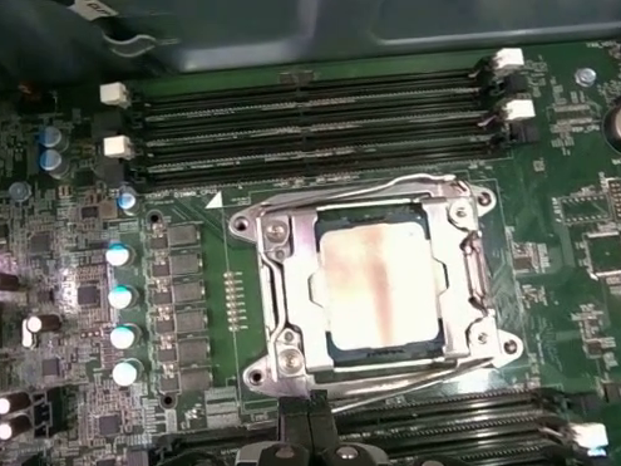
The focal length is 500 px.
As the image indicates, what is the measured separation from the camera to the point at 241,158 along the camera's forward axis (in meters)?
0.19

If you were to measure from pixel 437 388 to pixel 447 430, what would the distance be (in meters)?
0.01

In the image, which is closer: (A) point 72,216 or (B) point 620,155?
(A) point 72,216

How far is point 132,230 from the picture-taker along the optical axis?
0.18 metres

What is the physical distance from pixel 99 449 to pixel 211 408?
4.1 cm

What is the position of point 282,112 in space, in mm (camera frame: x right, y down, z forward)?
(-11, -46, 191)

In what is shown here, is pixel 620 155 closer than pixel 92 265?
No

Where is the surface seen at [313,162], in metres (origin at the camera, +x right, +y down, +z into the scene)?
(0.001, -0.027, 0.191)

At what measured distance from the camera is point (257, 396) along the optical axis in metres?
0.18

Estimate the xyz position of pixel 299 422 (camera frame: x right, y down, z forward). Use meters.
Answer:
(-0.003, 0.052, 0.138)

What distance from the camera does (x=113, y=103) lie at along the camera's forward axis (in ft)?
0.57

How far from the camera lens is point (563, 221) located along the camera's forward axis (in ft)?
0.66

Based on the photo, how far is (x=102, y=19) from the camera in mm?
156

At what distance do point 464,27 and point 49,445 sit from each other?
0.22 meters

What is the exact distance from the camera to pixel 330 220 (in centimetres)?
18.6

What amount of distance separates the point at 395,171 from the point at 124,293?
0.361ft

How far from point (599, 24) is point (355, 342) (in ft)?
0.53

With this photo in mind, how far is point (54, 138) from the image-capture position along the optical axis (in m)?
0.18

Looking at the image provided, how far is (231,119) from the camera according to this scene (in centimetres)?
18.9

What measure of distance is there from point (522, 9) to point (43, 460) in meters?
0.24
